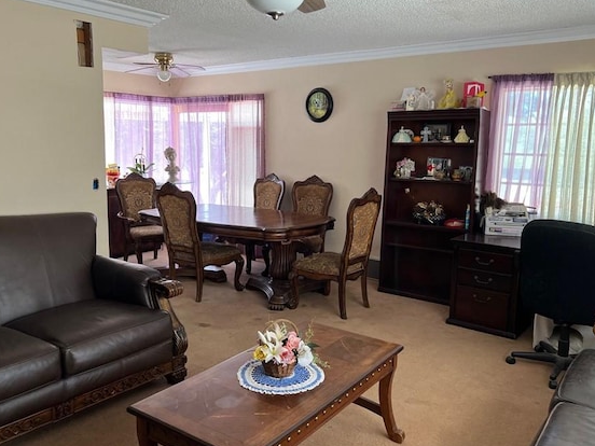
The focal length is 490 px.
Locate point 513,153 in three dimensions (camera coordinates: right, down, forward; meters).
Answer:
(1.94, -0.62, 4.41)

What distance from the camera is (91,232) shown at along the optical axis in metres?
3.29

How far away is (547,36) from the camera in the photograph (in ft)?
13.5

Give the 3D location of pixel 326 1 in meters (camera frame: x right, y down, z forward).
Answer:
(0.20, -1.52, 3.37)

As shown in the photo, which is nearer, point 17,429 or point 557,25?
point 17,429

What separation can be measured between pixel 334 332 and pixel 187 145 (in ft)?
16.5

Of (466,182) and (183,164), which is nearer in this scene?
(466,182)

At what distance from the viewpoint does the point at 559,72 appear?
412 cm

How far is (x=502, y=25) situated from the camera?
391cm

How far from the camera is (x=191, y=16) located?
384cm

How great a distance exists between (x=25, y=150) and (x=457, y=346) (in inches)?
131

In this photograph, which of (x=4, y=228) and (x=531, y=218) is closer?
(x=4, y=228)

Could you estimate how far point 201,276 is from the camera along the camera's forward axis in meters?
4.55

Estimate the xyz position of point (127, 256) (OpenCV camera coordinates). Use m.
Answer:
(-2.03, 0.41, 5.91)

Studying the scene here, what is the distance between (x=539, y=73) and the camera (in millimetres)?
4204

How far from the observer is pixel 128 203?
5674 millimetres

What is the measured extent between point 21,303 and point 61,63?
1.71 meters

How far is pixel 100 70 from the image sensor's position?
366cm

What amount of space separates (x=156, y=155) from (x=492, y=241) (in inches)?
191

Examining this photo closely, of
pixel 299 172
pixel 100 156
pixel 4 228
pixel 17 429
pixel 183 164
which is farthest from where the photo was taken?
pixel 183 164

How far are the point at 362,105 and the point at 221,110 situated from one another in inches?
84.1

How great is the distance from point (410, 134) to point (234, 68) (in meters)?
2.68

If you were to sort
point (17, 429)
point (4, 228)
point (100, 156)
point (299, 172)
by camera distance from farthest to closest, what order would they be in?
1. point (299, 172)
2. point (100, 156)
3. point (4, 228)
4. point (17, 429)
